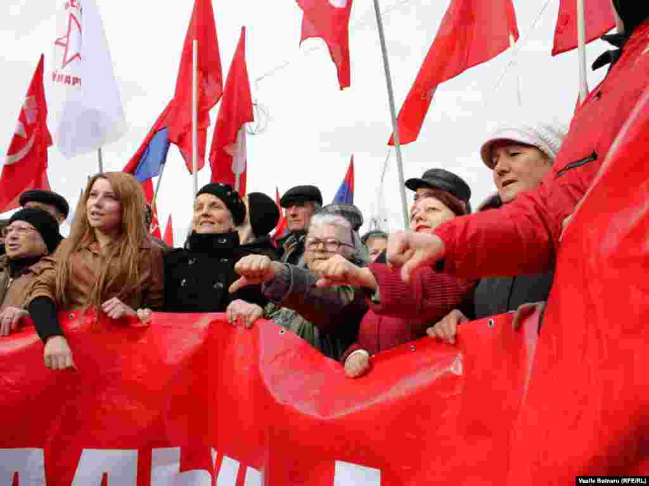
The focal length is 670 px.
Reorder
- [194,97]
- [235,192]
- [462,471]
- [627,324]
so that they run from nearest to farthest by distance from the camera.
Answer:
[627,324] < [462,471] < [235,192] < [194,97]

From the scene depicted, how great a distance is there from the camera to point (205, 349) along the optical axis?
9.84 feet

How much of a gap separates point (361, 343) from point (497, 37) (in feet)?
11.5

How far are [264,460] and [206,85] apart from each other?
16.3 ft

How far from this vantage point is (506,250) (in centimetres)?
144

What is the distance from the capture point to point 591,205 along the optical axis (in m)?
1.28

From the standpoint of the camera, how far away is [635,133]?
4.07 feet

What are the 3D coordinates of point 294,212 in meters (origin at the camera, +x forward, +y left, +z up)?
(4.84, 0.22, 0.22)

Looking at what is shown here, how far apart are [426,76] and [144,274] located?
10.3ft

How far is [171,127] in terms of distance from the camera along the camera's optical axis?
6848 mm

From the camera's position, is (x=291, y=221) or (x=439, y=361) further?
(x=291, y=221)

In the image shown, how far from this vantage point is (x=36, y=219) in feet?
12.6

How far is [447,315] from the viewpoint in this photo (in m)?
2.33

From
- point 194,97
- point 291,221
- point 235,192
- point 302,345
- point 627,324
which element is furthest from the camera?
point 194,97

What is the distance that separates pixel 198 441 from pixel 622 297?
214cm

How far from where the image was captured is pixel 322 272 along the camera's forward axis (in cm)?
203

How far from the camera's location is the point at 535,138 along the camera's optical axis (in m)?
2.22

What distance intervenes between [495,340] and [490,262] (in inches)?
28.1

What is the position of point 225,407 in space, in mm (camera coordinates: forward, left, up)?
(2840, 420, -699)

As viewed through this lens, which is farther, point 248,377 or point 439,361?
point 248,377

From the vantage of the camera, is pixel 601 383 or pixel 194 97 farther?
pixel 194 97

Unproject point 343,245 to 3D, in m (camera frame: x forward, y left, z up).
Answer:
(3.06, -0.09, -0.01)

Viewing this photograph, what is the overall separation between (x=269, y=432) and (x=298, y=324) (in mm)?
644
